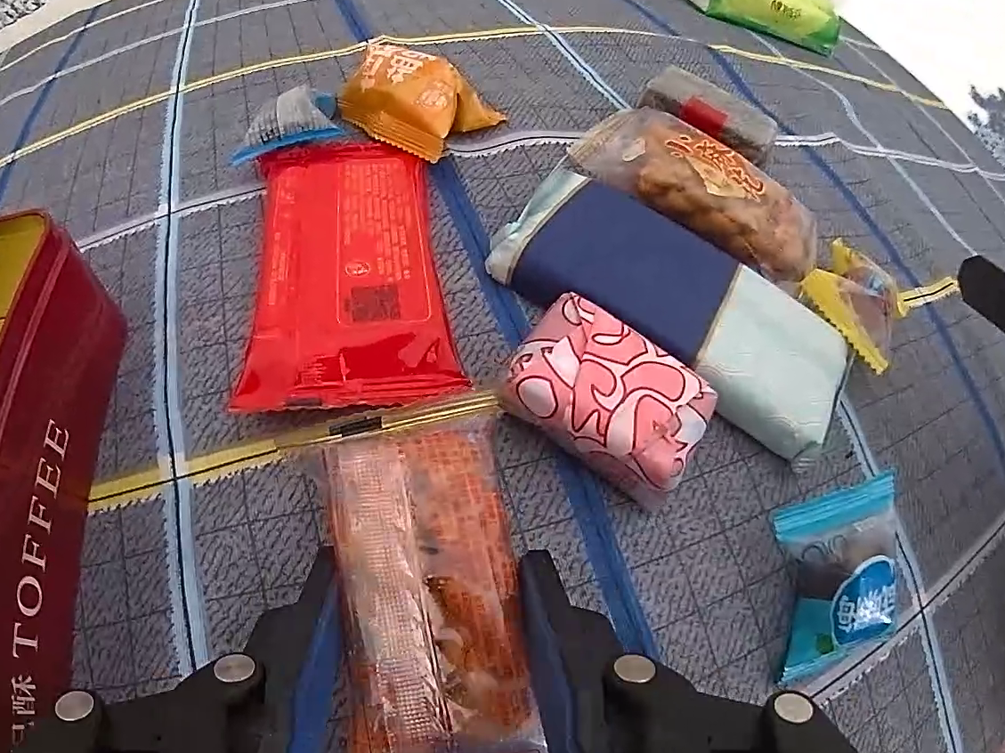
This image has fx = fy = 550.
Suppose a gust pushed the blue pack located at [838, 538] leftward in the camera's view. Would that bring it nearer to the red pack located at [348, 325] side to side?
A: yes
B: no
A
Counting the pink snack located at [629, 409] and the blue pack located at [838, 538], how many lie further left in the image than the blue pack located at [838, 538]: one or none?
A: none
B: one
B
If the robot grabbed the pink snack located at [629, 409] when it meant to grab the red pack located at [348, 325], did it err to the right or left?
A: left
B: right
B
